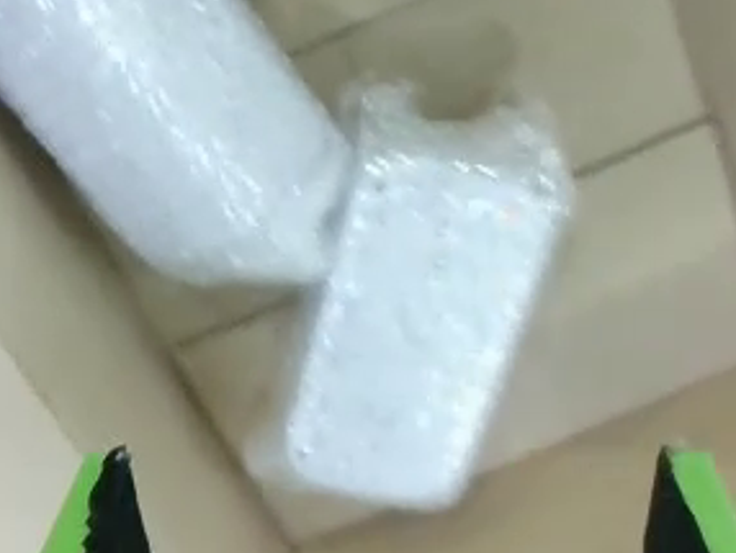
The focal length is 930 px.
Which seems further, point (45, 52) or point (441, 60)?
point (441, 60)

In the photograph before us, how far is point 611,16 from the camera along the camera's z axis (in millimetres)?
338

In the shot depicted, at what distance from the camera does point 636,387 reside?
0.416 metres

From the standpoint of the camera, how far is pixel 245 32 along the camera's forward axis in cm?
28.3

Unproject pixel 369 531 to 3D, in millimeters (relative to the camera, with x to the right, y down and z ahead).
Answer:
(1, 122, 436)

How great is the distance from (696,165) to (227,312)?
0.667 feet

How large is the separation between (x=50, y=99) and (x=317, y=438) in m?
0.158

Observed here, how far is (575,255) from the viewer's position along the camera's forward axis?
15.08 inches

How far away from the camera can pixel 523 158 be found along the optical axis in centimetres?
31.8

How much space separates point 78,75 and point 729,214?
268 millimetres

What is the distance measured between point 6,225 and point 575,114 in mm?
216

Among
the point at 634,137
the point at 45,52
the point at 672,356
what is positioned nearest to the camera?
the point at 45,52

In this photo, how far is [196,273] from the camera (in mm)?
319

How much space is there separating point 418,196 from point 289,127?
5.1 cm

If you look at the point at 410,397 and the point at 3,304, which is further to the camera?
the point at 410,397

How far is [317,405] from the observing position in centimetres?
34.2

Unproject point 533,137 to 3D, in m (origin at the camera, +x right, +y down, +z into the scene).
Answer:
(0.058, -0.048, 0.322)

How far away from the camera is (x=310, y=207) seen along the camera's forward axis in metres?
0.299

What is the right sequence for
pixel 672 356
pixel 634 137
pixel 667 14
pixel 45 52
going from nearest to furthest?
1. pixel 45 52
2. pixel 667 14
3. pixel 634 137
4. pixel 672 356

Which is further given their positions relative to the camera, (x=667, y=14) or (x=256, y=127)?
(x=667, y=14)

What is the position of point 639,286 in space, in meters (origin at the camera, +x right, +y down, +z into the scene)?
(0.117, 0.005, 0.392)

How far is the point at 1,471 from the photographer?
0.287 meters

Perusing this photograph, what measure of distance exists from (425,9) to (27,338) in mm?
182
